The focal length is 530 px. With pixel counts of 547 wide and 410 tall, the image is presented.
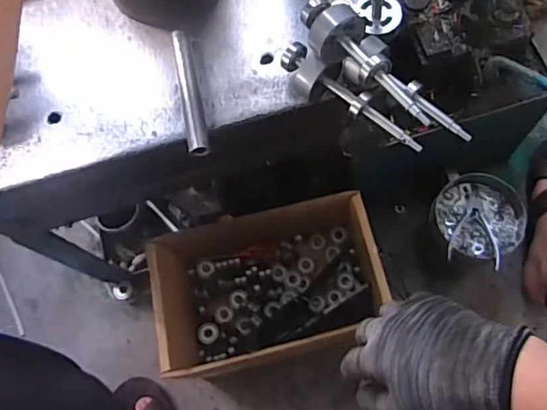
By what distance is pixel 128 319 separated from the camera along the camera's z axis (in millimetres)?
961

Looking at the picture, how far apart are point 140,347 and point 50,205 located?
1.341 ft

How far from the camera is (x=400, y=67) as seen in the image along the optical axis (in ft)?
2.246

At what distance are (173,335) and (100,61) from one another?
1.254ft

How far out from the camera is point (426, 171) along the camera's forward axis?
90.5 centimetres

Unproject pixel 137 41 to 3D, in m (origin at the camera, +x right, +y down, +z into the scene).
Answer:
(-0.148, -0.181, 0.590)

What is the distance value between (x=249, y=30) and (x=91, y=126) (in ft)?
0.638

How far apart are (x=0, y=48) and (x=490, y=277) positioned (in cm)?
84.9

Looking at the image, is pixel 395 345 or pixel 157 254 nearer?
pixel 395 345

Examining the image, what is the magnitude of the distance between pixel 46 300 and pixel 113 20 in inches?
22.40

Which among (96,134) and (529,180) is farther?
(529,180)

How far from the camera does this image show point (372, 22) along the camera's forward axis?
0.544 metres

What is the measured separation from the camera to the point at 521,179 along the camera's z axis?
0.962m

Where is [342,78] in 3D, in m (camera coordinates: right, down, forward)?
(0.072, -0.132, 0.536)

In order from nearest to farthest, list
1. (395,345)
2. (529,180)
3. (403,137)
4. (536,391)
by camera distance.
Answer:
1. (536,391)
2. (395,345)
3. (403,137)
4. (529,180)

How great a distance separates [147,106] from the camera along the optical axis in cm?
56.2

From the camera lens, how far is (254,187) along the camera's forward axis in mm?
854

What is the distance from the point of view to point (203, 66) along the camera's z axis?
570 millimetres

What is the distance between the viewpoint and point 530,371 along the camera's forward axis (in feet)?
1.139

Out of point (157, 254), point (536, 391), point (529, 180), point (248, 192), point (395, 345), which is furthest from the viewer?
point (529, 180)

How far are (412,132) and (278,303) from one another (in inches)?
14.27

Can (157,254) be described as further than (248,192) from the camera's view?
No

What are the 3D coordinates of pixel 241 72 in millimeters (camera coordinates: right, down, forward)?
(-33, -142, 564)
